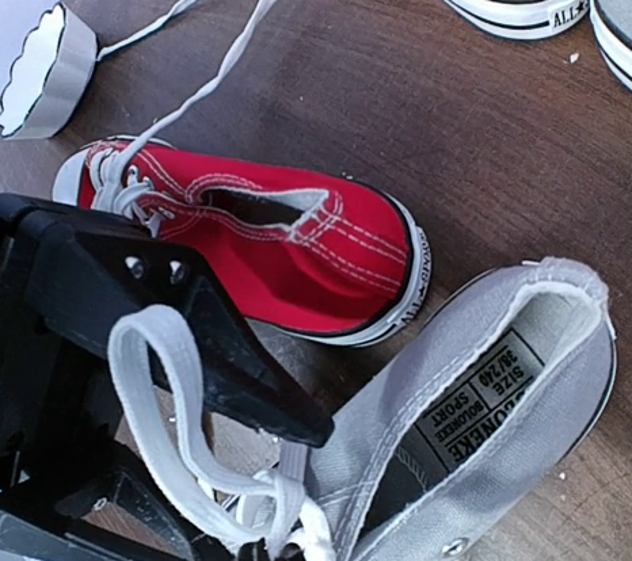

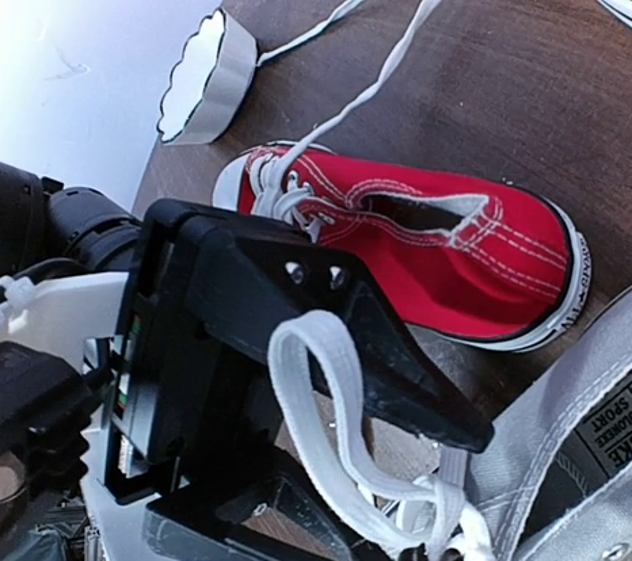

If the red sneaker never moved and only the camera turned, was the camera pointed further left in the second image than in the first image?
yes
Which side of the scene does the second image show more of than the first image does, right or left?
left
